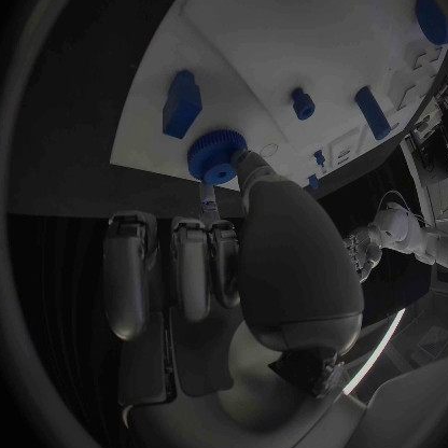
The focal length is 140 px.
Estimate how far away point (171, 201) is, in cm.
21.0
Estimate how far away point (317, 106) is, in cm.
9.8
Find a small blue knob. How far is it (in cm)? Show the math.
Pixel: (303, 105)
Edge pixels: (295, 89), (308, 116)
Apparent span = √((308 − 295)² + (116 − 89)²) = 30 px
Real span ≈ 1.7 cm
Depth = focal length × real span / apparent span = 140 × 1.7 / 30 = 7.9 cm
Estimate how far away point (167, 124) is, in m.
0.063
